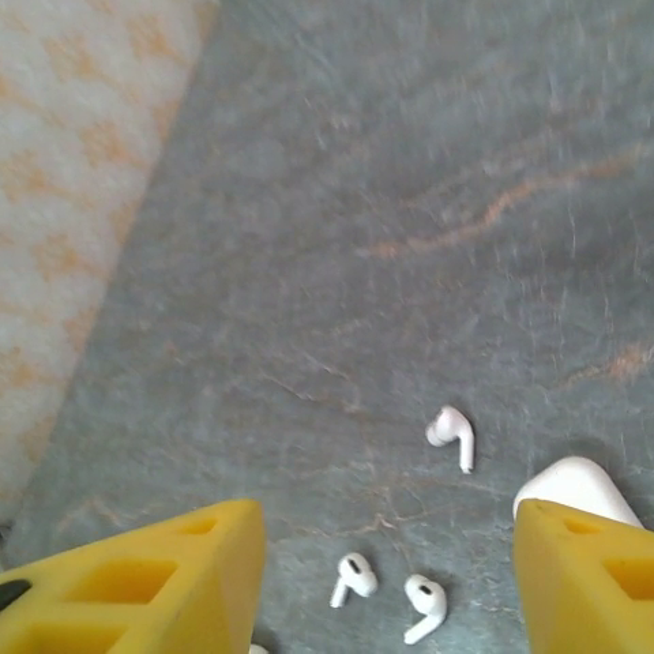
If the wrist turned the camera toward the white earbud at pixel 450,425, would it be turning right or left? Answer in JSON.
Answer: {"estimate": "right"}
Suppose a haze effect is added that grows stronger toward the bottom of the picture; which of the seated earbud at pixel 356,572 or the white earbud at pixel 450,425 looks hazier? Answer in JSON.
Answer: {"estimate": "the seated earbud"}
